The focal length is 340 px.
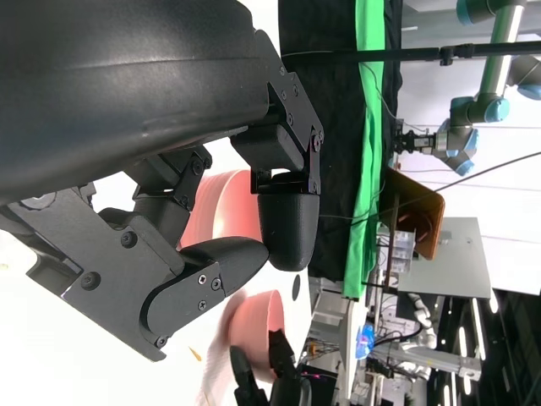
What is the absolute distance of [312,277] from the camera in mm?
1203

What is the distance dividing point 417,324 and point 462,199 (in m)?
1.342

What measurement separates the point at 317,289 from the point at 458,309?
444.3 cm

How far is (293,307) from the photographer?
2.420ft

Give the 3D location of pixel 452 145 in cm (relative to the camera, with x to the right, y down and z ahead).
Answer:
(72.9, -23.5, 136.7)

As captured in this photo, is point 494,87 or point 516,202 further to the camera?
point 516,202

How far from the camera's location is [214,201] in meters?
0.317

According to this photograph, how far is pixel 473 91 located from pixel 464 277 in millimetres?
1251

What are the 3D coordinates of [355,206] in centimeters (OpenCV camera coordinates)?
(24.6, 1.2, 102.7)

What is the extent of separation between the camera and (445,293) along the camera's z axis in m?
1.356

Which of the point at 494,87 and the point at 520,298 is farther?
the point at 520,298

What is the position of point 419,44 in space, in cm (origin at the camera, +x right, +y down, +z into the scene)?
(74.1, -81.4, 170.4)

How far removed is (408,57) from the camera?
0.768 metres

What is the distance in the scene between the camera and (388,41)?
3.570 ft

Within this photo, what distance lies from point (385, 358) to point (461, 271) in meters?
1.902

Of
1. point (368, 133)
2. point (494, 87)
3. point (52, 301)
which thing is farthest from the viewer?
point (494, 87)

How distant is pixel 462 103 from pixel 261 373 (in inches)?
51.54

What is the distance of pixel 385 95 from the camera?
3.877ft

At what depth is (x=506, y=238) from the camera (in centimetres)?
217.0

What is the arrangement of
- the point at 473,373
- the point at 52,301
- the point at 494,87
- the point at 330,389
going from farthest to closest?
the point at 473,373
the point at 330,389
the point at 494,87
the point at 52,301

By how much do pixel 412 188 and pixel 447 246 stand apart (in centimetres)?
49.3

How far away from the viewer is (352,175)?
39.00 inches

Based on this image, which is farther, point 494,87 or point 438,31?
point 438,31
